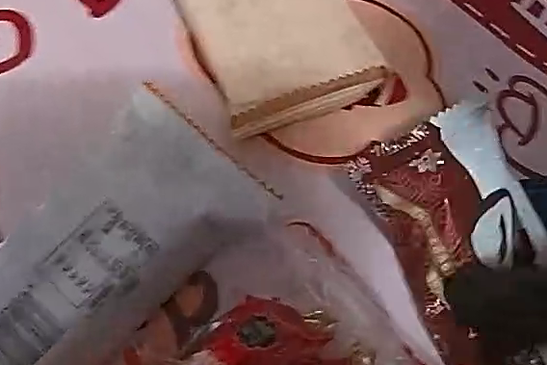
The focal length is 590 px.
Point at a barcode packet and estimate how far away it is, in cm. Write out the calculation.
Location: (62, 294)
Opposite edges: (43, 206), (156, 308)
Size in the image = sqrt((156 - 43)^2 + (308 - 206)^2) = 152 px
Physical size: about 3.8 cm
Distance from the camera = focal length * physical size / size in the image = 590 * 3.8 / 152 = 14.8 cm
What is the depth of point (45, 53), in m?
0.187
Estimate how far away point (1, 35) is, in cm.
19.0
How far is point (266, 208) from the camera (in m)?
0.160
